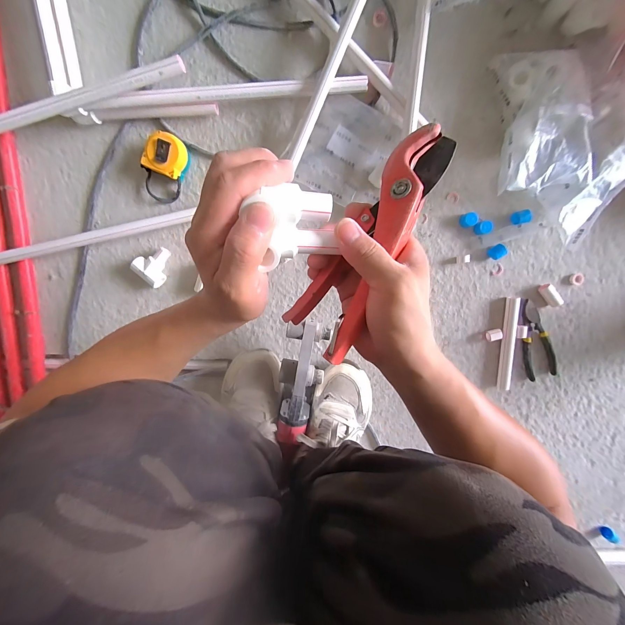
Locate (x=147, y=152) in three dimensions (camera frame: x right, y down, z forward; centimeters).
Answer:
(-26.6, -25.8, 44.9)

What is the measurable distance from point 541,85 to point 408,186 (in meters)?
0.414

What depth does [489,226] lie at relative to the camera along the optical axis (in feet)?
1.567

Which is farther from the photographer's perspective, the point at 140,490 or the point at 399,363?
the point at 399,363

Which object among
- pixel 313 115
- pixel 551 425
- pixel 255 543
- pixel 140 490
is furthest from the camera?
pixel 551 425

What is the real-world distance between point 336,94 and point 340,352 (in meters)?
0.440

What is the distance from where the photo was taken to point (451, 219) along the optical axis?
50.5 cm

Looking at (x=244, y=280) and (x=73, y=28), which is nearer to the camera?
(x=244, y=280)

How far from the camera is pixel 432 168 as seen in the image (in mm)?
228

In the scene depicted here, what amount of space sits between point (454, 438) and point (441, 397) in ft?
0.200

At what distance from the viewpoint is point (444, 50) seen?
1.476ft

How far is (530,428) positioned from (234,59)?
0.876 metres

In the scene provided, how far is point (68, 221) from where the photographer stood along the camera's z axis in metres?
0.502

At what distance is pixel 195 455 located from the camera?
0.487ft

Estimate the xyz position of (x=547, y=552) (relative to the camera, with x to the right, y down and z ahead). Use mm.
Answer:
(106, 109, 126)

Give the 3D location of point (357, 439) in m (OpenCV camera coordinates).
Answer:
(0.083, 0.235, 0.519)

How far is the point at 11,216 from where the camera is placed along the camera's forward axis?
0.490m

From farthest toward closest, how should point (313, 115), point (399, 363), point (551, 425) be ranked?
point (551, 425) → point (313, 115) → point (399, 363)

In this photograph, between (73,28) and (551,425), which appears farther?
(551,425)

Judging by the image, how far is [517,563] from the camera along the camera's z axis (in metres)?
0.123

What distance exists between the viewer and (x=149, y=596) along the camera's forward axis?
0.337 feet

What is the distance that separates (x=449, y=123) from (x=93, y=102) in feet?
1.803

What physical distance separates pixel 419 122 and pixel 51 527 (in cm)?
56.1
